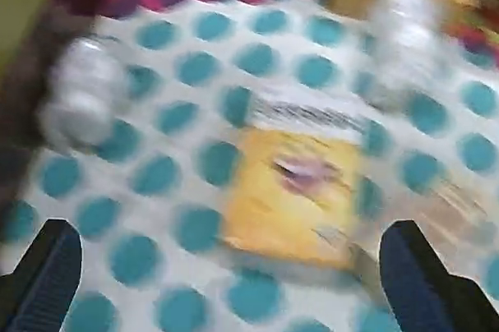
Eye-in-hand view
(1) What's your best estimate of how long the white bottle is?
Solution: 61 mm
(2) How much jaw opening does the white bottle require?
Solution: 41 mm
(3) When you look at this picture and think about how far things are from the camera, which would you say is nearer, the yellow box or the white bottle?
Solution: The yellow box
